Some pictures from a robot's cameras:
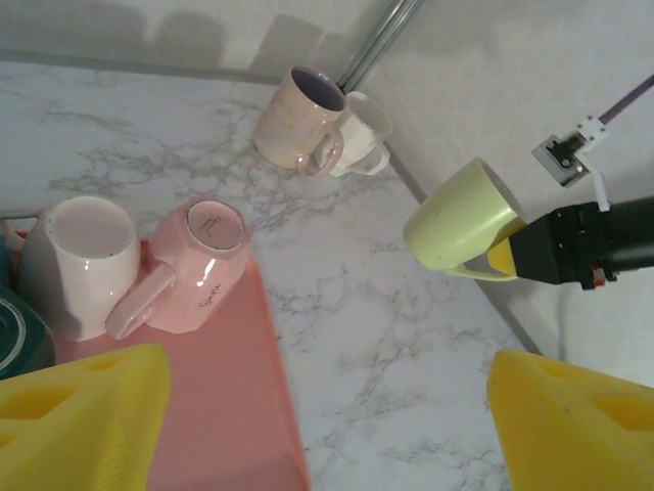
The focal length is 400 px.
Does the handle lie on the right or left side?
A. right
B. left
B
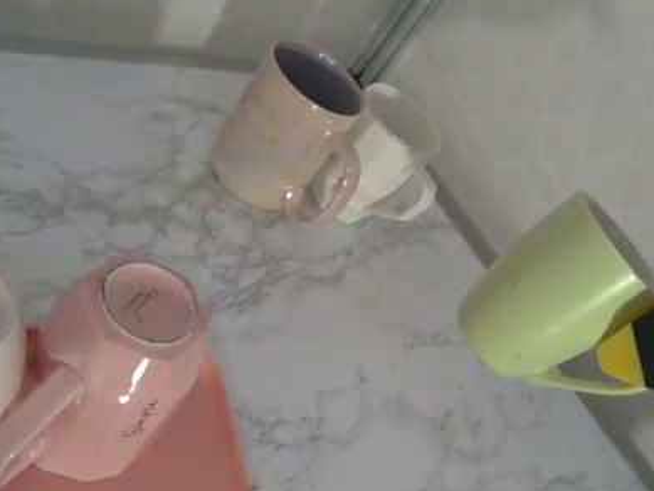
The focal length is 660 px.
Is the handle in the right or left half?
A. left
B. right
A
